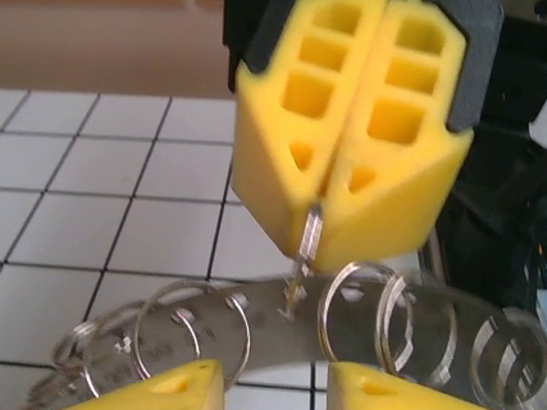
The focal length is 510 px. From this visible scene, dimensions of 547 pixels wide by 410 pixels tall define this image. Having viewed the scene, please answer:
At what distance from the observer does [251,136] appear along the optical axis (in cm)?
10.6

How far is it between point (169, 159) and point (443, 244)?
0.319 meters

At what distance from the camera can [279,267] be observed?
483 mm

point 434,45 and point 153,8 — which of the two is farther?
point 153,8

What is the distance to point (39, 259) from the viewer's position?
48.7cm

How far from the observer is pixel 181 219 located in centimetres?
52.6

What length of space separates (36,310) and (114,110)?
308mm

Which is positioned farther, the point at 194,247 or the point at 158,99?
the point at 158,99

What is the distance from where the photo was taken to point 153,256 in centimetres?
49.1

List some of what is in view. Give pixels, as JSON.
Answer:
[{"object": "band", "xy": [272, 333]}]

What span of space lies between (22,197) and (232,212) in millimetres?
232

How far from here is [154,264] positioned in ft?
1.589

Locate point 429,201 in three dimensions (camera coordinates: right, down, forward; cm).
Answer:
(3.3, -0.1, 10.7)

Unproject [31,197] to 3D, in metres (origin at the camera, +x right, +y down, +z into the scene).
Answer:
(-0.264, -0.008, 0.547)

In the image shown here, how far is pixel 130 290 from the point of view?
0.463 metres

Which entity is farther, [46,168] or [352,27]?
[46,168]

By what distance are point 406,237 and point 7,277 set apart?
0.460 metres

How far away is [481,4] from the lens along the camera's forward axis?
0.387 ft
